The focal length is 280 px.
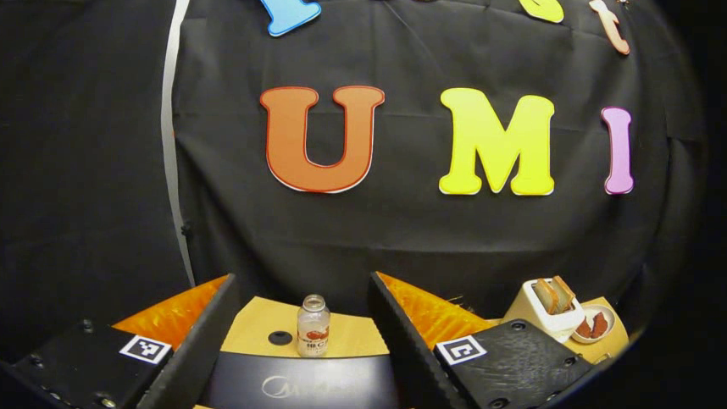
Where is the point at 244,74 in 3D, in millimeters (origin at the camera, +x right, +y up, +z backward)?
(-293, 374, -562)

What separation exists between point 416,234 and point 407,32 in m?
0.544

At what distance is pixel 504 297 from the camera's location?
64.6cm

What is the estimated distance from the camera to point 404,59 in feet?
1.755

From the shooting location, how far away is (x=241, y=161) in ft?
2.017

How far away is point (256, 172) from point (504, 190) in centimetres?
61.0

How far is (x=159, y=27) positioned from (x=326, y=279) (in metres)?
0.921

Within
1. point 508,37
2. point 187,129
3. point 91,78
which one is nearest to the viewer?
point 91,78

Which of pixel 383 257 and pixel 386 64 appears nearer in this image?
pixel 386 64

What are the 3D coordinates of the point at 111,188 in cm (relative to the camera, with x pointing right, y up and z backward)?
(-60.2, 2.0, -44.4)

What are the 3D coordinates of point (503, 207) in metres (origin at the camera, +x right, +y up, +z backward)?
(0.345, -0.020, -0.600)

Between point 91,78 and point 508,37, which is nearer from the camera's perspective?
point 91,78

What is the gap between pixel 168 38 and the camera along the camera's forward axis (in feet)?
1.515

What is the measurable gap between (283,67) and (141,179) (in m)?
0.499

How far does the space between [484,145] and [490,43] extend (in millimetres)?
291

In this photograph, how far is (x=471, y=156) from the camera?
58.1 centimetres

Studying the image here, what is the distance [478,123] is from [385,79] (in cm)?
24.4

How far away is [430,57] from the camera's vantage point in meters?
0.528

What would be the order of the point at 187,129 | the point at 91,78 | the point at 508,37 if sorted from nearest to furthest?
the point at 91,78, the point at 508,37, the point at 187,129

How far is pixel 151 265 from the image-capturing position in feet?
1.894

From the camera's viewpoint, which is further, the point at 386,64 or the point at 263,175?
the point at 263,175

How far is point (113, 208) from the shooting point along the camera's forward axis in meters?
0.456

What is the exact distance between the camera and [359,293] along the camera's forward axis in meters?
0.681
